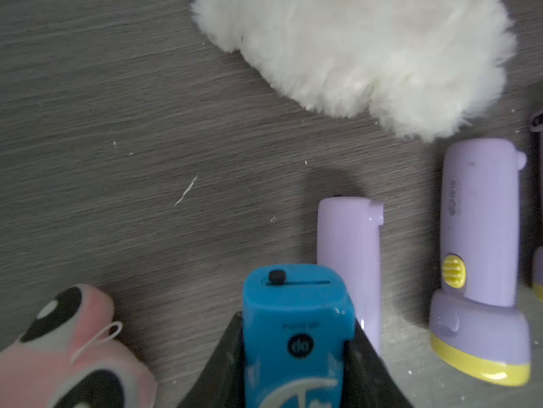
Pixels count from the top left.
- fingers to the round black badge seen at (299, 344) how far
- 30 millimeters
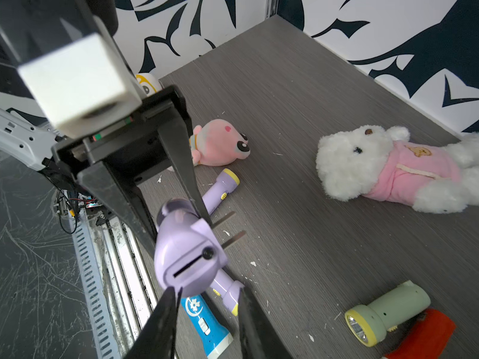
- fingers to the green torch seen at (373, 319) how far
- 335 millimeters
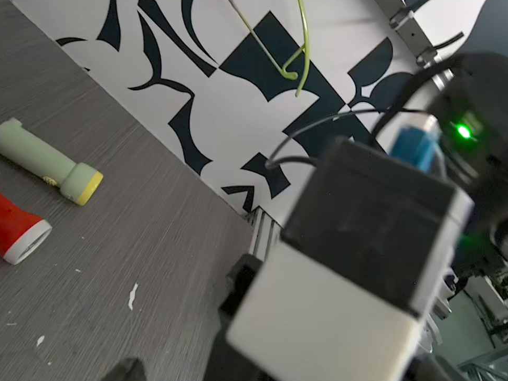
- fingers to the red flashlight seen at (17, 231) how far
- 362 millimeters
